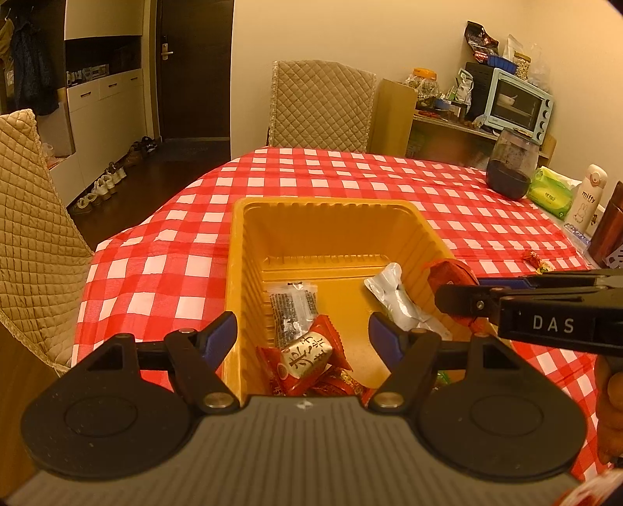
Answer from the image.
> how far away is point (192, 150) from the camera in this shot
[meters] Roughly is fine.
It's roughly 2.68 meters from the lens.
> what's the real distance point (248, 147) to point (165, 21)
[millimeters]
Around 2261 millimeters, point to point.
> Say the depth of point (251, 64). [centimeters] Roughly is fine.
Roughly 119 centimeters from the viewpoint.
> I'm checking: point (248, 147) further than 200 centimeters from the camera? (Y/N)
N
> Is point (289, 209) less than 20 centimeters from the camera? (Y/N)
N
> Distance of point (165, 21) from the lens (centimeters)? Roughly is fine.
Looks like 209 centimeters.
